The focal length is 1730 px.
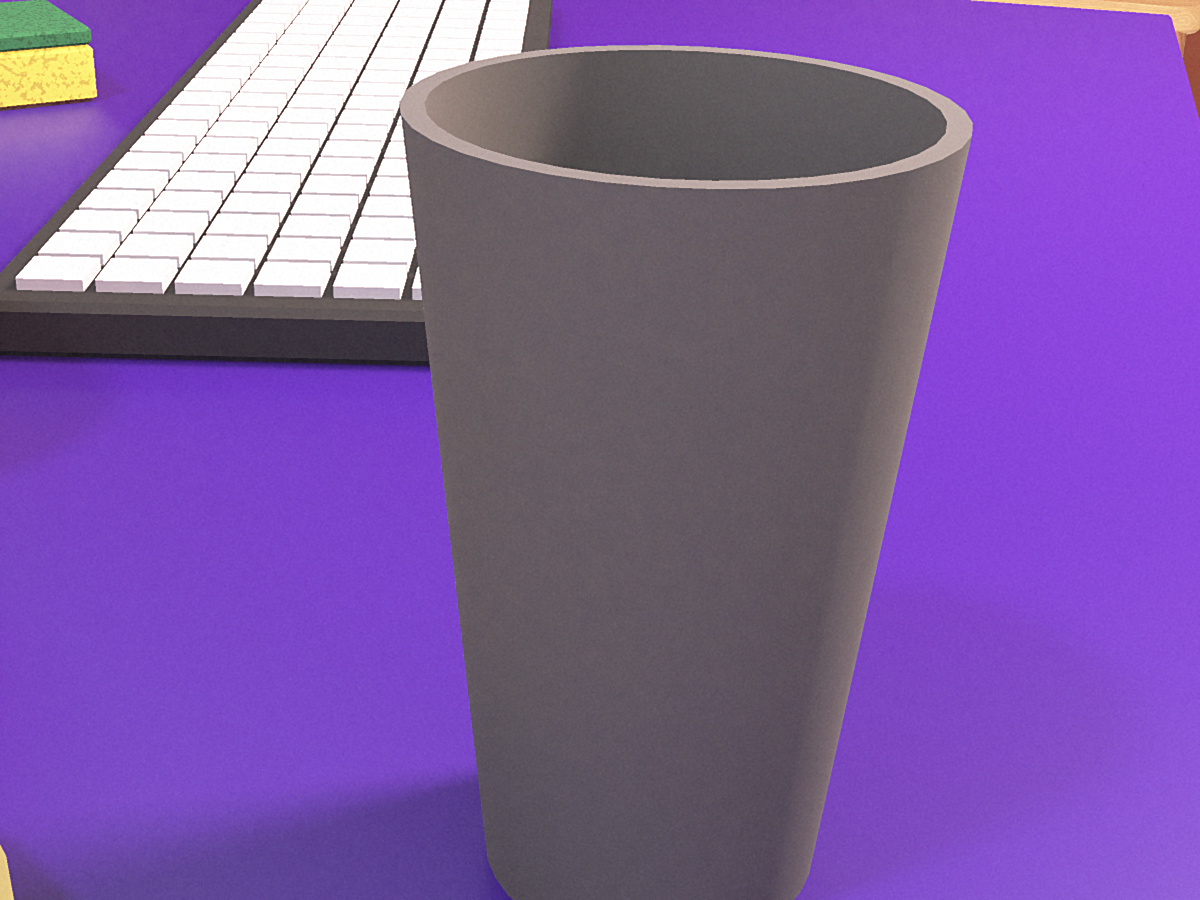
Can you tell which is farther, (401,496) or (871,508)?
(401,496)

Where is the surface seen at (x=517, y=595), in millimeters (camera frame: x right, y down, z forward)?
(-10, 18, 213)

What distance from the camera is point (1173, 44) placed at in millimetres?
784

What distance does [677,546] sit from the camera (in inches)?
7.89

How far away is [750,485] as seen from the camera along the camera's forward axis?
197 mm

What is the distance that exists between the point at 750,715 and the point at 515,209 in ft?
0.235

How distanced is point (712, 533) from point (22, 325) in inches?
10.29

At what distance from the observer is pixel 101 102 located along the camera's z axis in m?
0.636

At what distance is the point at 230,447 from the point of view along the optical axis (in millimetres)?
373

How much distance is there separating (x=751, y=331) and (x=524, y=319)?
2.5 centimetres

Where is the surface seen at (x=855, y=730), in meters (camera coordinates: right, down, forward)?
(0.042, 0.046, 0.283)

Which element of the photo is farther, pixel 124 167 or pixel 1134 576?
pixel 124 167

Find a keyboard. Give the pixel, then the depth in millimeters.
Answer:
[261,196], 480 millimeters

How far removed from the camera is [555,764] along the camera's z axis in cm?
22.2

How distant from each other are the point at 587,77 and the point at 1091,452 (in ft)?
0.626

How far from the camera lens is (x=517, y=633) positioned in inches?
8.49

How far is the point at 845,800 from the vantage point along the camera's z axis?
0.871ft

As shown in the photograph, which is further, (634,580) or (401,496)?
(401,496)
